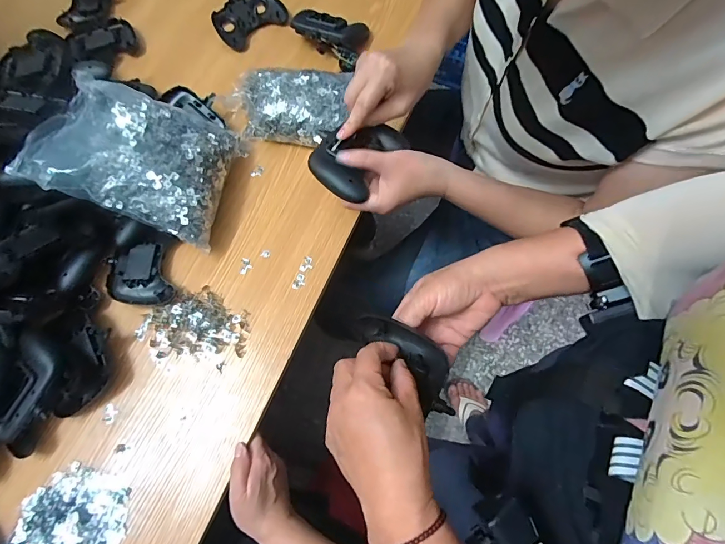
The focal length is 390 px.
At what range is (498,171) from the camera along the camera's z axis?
0.63 metres

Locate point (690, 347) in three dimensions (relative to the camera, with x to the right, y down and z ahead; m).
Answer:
(0.146, 0.034, 0.183)

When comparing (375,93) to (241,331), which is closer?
(375,93)

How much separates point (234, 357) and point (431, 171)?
330 mm

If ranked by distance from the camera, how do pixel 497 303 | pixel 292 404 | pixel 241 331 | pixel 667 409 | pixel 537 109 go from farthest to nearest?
pixel 292 404
pixel 241 331
pixel 537 109
pixel 497 303
pixel 667 409

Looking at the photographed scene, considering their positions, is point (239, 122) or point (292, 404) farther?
point (292, 404)

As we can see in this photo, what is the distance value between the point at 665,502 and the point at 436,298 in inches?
8.24

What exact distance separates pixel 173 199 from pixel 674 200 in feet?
1.65

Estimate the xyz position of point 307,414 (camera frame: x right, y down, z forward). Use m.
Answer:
(-0.177, 0.443, 1.211)

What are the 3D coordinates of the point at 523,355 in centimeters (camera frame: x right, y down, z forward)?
(50.0, 26.0, 125.3)

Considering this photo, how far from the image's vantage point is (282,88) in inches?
21.52

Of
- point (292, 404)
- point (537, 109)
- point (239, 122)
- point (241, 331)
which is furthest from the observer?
point (292, 404)

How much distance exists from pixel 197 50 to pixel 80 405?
58.0cm

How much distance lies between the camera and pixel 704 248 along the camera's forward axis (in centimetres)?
30.6

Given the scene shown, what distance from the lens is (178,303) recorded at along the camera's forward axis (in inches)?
19.74

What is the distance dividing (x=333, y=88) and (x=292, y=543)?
573 mm

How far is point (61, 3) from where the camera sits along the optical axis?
0.68 meters

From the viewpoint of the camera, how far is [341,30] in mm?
614

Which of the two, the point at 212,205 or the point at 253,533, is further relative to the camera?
the point at 212,205

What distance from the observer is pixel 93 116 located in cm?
47.5

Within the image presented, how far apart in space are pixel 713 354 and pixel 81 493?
0.58 metres

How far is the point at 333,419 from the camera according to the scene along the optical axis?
29.4 centimetres

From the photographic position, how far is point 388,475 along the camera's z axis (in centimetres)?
26.3
